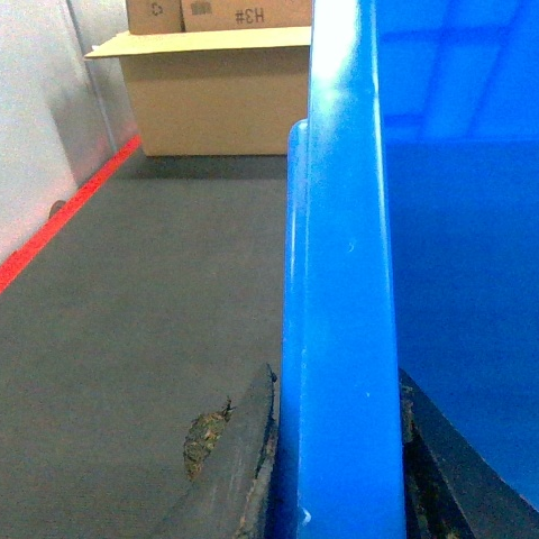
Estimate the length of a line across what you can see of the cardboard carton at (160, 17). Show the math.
Real size: about 10.1 cm
Edge pixels: (128, 17), (181, 17)
Size in pixels = 181 - 128 = 53 px
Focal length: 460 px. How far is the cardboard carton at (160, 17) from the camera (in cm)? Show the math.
Distance from the camera = focal length * real size / size in pixels = 460 * 10.1 / 53 = 87.7 cm
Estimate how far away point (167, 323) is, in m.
0.57
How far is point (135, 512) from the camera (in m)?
0.38
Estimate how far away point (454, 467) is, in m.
0.07
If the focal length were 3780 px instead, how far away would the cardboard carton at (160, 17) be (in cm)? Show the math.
Distance from the camera = focal length * real size / size in pixels = 3780 * 10.1 / 53 = 720.3 cm
